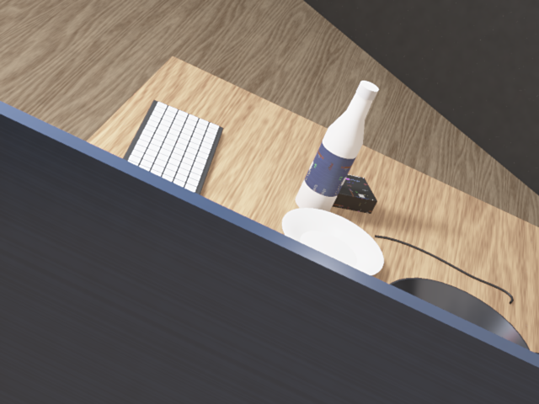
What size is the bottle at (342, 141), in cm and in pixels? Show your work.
Physical size ≈ 22.6 cm
Opposite edges: (310, 207), (371, 83)
Apparent size = √((371 - 310)² + (207 - 83)²) = 138 px
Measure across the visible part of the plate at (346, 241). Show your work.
Physical size ≈ 16.3 cm
Opposite edges: (287, 213), (382, 258)
Apparent size = √((382 - 287)² + (258 - 213)²) = 105 px
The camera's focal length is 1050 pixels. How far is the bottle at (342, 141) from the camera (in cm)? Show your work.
Distance from the camera = focal length · physical size / apparent size = 1050 · 22.6 / 138 = 172.0 cm
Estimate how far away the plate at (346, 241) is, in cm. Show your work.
Distance from the camera = focal length · physical size / apparent size = 1050 · 16.3 / 105 = 163.0 cm
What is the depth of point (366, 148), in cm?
200.3
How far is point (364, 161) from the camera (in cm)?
195.2
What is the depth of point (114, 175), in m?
0.904
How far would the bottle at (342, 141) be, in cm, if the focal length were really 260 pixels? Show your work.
Distance from the camera = focal length · physical size / apparent size = 260 · 22.6 / 138 = 42.6 cm
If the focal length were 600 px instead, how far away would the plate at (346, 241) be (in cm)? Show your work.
Distance from the camera = focal length · physical size / apparent size = 600 · 16.3 / 105 = 93.1 cm
